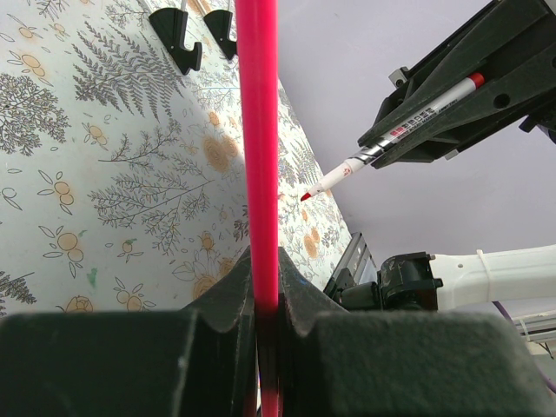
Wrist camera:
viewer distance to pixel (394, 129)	0.204 metres
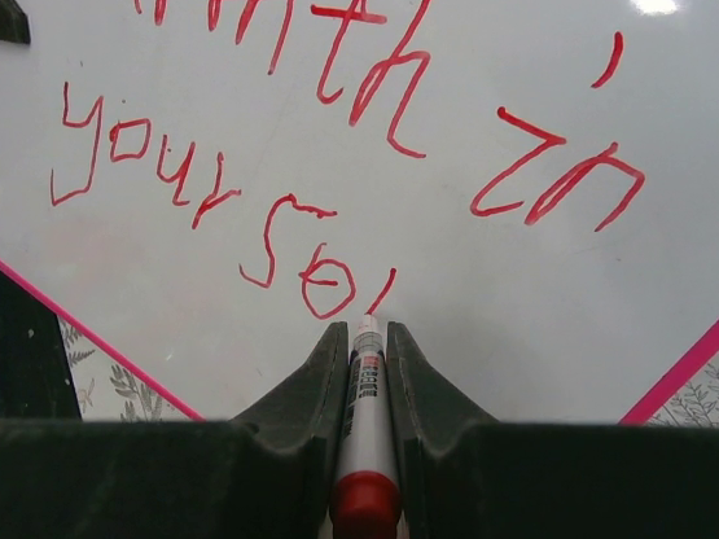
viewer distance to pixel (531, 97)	0.150 metres
